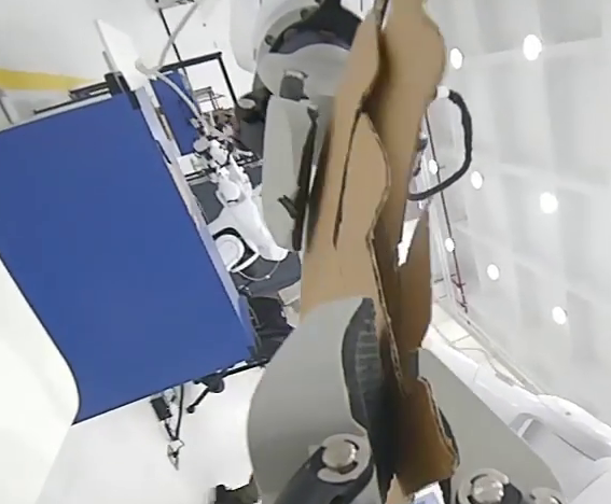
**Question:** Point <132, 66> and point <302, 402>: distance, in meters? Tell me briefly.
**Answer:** Straight line: 2.60 m.

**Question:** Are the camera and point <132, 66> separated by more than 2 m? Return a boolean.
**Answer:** True

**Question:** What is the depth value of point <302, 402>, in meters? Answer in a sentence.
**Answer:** It's about 0.10 m away.

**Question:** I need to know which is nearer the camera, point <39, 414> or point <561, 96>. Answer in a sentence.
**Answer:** That would be point <39, 414>.

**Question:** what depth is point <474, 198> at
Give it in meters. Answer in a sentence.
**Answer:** Point <474, 198> sits about 7.68 m away.

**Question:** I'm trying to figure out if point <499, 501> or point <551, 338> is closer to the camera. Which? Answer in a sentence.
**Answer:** Point <499, 501> is closer to the camera.

